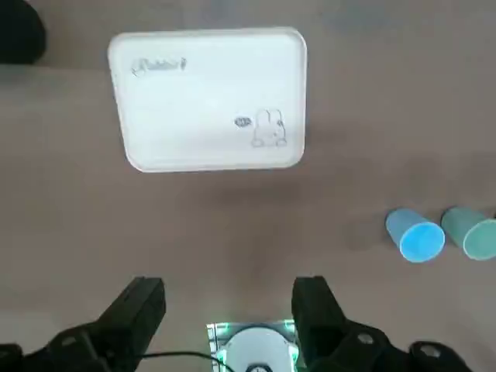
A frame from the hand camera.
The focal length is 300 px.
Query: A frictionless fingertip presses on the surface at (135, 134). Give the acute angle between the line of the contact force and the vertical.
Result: 2 deg
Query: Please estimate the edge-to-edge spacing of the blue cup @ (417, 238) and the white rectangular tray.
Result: 8.1 in
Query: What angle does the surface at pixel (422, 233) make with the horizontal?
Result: 8 deg
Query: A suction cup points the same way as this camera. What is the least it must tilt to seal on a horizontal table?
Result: 20 deg
